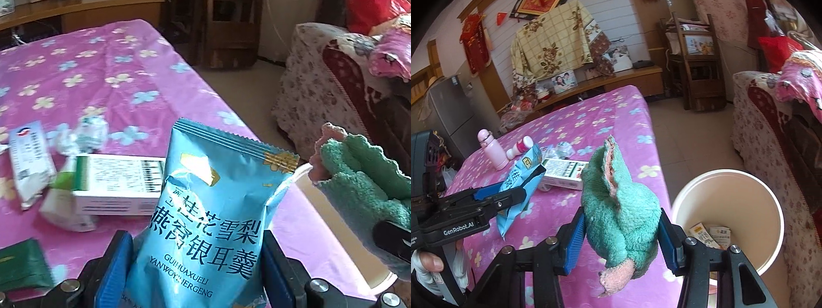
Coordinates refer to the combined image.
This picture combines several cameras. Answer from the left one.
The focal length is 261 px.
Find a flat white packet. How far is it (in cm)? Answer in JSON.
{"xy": [31, 162], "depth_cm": 24.2}
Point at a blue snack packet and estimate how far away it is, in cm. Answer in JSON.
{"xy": [209, 242], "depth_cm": 10.4}
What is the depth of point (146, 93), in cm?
37.9
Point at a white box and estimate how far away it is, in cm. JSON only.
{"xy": [120, 183], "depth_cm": 21.1}
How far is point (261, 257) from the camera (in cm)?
10.1
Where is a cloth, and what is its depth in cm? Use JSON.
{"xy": [374, 183], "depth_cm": 14.3}
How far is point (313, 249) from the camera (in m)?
0.232
